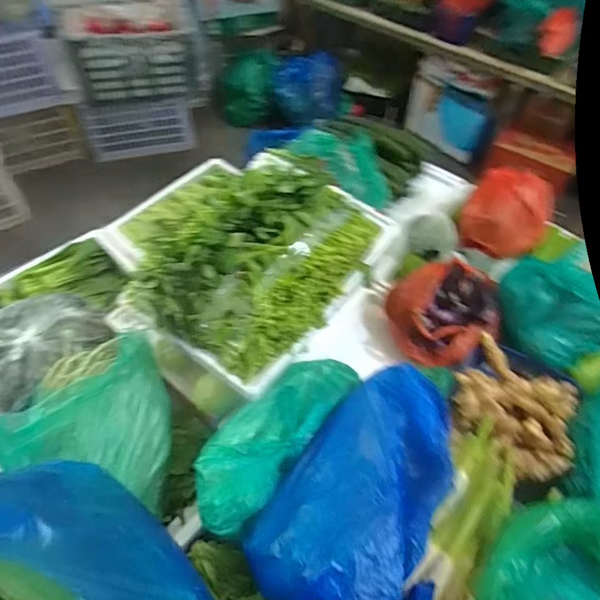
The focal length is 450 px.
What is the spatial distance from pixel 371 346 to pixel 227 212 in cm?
51.3

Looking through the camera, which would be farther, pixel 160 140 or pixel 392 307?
pixel 160 140

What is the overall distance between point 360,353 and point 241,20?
76.68 inches

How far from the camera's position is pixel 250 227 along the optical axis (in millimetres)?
1036

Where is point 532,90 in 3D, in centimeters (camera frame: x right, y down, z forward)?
(90.9, -81.9, 175.4)

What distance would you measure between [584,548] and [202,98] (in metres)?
2.38

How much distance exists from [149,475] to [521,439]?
0.80m

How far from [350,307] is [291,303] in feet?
1.13

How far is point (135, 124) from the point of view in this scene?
2.01 metres

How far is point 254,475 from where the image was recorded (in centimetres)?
83.5

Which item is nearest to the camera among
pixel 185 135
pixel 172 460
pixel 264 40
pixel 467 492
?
pixel 467 492

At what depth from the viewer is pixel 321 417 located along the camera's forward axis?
92.1cm

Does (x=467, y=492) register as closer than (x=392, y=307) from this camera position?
Yes

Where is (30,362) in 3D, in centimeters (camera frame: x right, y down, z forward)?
(-64.7, 14.9, 107.4)

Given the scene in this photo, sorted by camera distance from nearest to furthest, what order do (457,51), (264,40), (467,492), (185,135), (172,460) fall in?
1. (467,492)
2. (172,460)
3. (457,51)
4. (185,135)
5. (264,40)

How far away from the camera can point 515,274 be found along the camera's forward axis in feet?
3.55

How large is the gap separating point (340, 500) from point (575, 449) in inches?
18.38

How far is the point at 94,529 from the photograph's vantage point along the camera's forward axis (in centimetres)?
68.1

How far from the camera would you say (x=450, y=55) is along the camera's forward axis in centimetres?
187.9

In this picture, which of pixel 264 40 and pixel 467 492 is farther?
pixel 264 40

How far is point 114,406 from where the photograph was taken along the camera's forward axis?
100.9 cm

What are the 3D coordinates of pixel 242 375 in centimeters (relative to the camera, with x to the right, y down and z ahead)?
(-12.1, 15.7, 93.3)

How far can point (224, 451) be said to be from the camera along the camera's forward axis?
2.943ft
